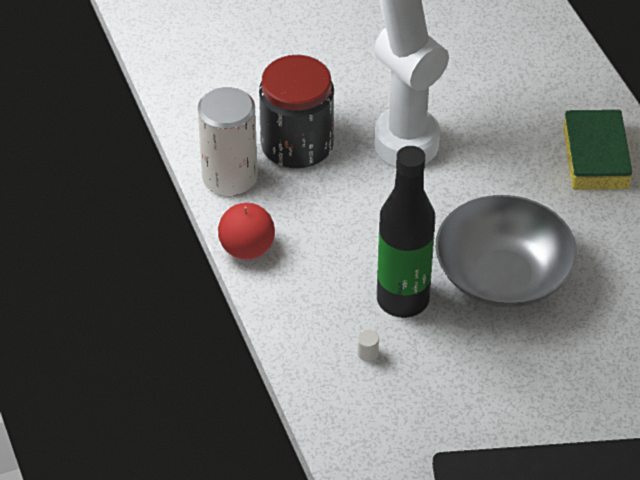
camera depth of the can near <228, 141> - 2.16m.
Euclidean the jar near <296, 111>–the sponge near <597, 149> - 0.36m.
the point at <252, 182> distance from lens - 2.24m.
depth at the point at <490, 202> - 2.18m.
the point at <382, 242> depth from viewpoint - 2.05m.
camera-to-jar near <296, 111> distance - 2.19m.
